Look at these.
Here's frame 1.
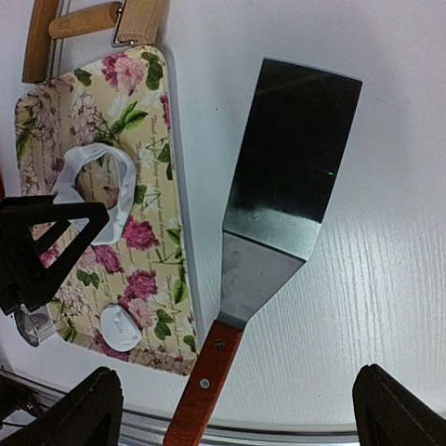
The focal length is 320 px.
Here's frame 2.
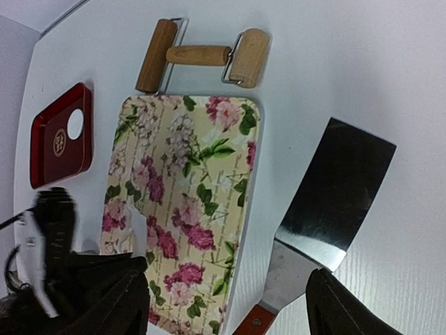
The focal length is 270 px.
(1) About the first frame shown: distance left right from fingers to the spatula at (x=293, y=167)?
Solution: Right by 1.4 inches.
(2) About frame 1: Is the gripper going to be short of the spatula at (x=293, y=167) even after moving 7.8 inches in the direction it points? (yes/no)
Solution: No.
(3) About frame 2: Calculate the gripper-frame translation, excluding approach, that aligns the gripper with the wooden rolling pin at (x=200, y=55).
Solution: Left by 1.4 inches; up by 2.0 inches.
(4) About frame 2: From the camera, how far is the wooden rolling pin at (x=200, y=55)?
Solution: 11.7 inches.
